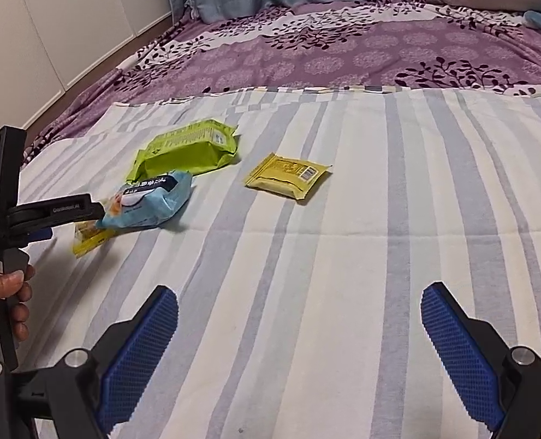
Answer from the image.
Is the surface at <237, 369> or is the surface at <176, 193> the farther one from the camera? The surface at <176, 193>.
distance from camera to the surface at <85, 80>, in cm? 95.6 cm.
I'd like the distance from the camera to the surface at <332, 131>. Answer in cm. 40.1 cm.
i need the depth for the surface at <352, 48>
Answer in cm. 76.6 cm.
